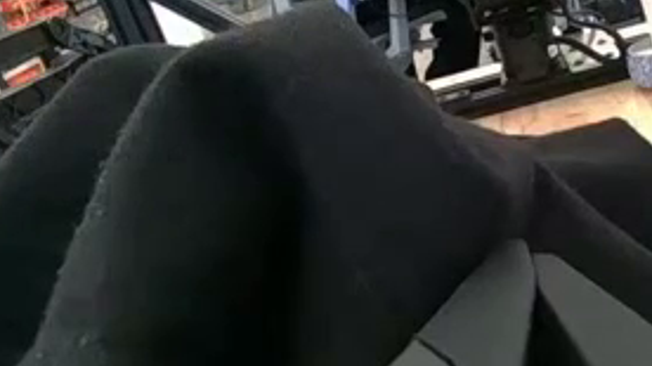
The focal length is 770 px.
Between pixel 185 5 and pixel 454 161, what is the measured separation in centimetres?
69.3

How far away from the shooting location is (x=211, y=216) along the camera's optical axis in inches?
4.34

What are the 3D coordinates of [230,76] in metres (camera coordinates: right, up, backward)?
(-0.013, 0.015, -0.112)

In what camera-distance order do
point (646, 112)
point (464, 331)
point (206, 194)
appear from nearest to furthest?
1. point (464, 331)
2. point (206, 194)
3. point (646, 112)

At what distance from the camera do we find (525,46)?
2.381 ft

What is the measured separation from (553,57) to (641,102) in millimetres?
131

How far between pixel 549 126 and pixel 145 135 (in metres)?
0.595

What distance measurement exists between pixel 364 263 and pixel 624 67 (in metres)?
0.672

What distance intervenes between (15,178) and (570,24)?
676 mm

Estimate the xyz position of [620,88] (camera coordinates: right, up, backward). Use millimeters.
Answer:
(271, 88, -678)

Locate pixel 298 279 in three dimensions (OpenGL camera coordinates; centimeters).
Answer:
(-0.4, -1.4, -11.7)

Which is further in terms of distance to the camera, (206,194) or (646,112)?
(646,112)

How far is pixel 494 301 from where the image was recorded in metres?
0.086

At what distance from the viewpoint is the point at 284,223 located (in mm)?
115

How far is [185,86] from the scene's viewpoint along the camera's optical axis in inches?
4.42

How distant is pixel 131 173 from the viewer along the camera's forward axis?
0.361 feet

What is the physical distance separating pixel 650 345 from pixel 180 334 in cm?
6.4

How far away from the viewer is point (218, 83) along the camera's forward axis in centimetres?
11.2

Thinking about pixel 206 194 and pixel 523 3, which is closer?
pixel 206 194

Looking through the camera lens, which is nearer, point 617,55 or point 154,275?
point 154,275

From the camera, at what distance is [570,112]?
67.3cm

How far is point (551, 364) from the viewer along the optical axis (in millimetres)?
86

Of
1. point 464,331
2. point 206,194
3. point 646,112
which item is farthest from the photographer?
point 646,112
